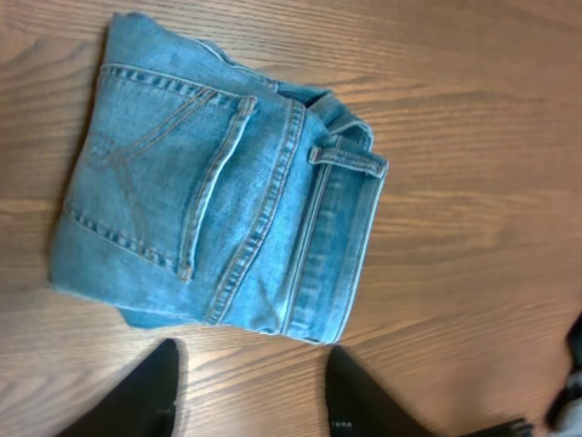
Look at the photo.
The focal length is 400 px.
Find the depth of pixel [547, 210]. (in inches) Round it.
Approximately 23in.
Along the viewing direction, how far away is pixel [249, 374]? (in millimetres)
Approximately 425mm.
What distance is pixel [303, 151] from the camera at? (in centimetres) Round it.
Approximately 26cm.
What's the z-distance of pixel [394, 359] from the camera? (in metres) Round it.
Approximately 0.52m.
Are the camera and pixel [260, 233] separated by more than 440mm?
No.
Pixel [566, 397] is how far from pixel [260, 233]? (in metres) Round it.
Approximately 0.73m.
